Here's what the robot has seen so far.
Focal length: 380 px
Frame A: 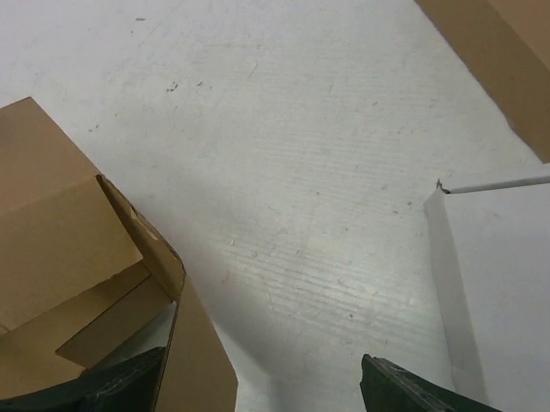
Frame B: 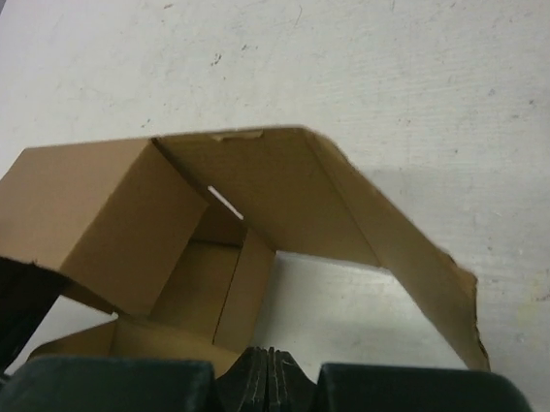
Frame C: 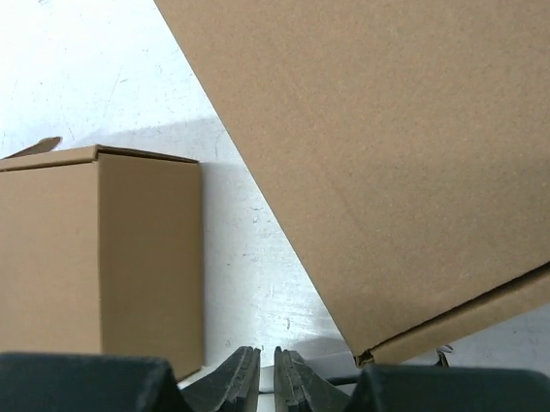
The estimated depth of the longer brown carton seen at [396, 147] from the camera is 0.100 meters.
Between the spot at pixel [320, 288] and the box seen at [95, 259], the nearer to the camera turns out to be the spot at pixel [320, 288].
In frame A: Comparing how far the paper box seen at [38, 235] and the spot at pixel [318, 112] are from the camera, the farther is the spot at pixel [318, 112].
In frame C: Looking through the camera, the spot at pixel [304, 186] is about 0.114 meters away.
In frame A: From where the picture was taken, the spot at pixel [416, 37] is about 0.261 meters away.
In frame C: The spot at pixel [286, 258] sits 0.176 meters from the camera.
